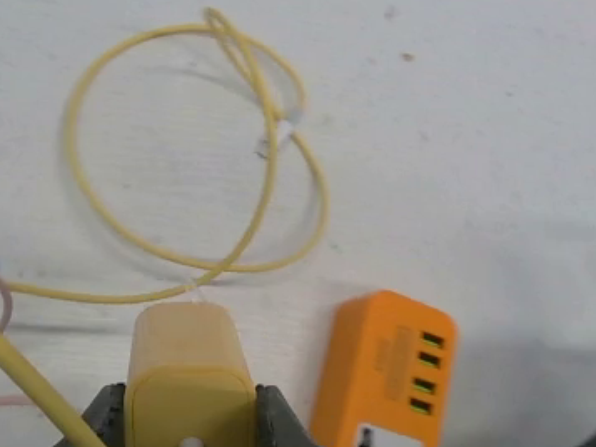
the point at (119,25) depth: 310 mm
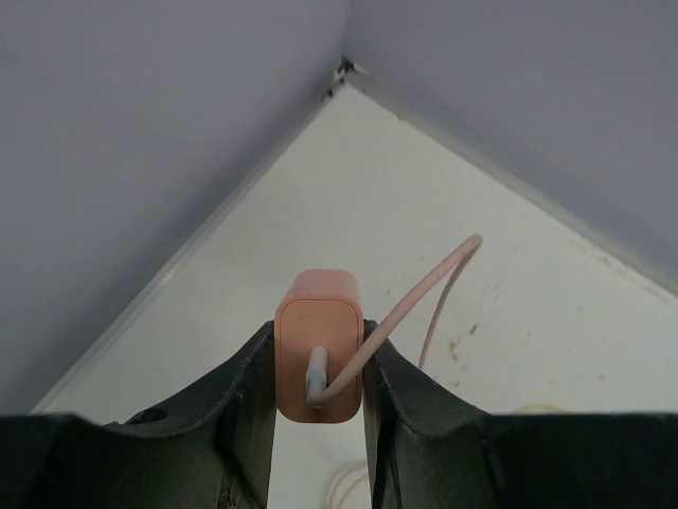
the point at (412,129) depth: 561 mm
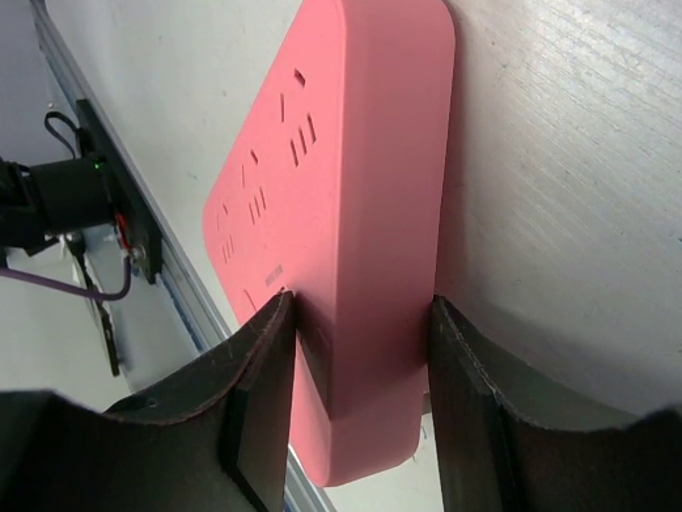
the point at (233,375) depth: 89 mm
